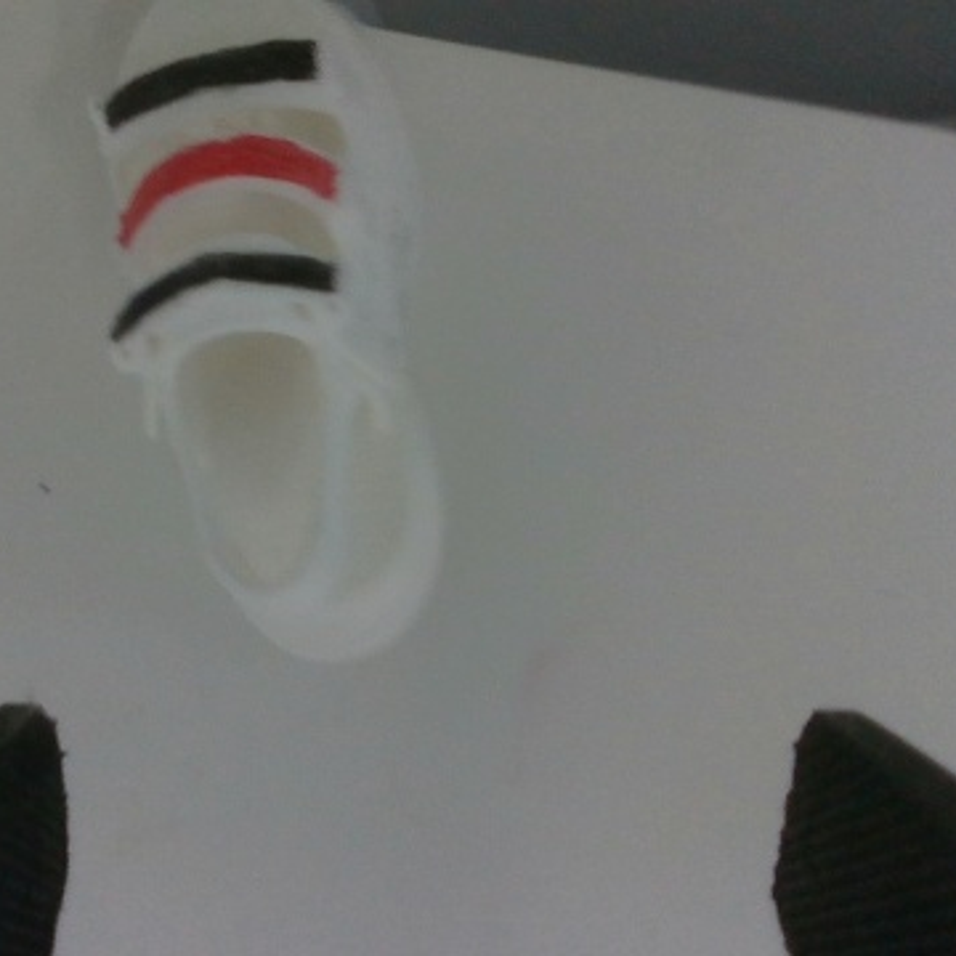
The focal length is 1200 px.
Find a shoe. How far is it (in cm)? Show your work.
Location: (269, 317)
Edges: (109, 345), (400, 316)
Apparent size = √((400 − 109)² + (345 − 316)²) = 292 px
Physical size ≈ 5.3 cm
Depth = focal length × physical size ÷ apparent size = 1200 × 5.3 ÷ 292 = 21.8 cm
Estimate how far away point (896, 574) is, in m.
0.23
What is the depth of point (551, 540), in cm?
24.7
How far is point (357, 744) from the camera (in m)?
0.26
